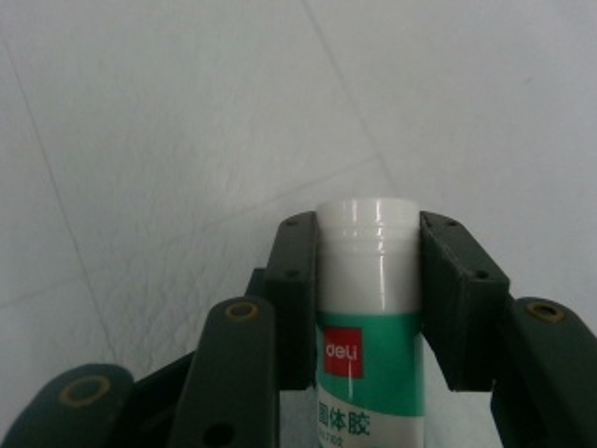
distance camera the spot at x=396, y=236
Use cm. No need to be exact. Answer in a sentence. The distance from the camera to the spot at x=396, y=236 is 8 cm.
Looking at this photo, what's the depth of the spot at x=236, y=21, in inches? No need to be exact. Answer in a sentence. The distance between the lens and the spot at x=236, y=21 is 5 in.
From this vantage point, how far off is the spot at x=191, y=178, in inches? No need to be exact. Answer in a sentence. The spot at x=191, y=178 appears at a camera distance of 5 in.
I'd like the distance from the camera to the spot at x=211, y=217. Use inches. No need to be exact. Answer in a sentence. The depth of the spot at x=211, y=217 is 5 in.
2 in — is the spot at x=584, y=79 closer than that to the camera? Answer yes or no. No.
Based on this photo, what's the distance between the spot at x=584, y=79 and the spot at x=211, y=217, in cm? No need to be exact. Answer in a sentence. The spot at x=584, y=79 and the spot at x=211, y=217 sit about 13 cm from each other.
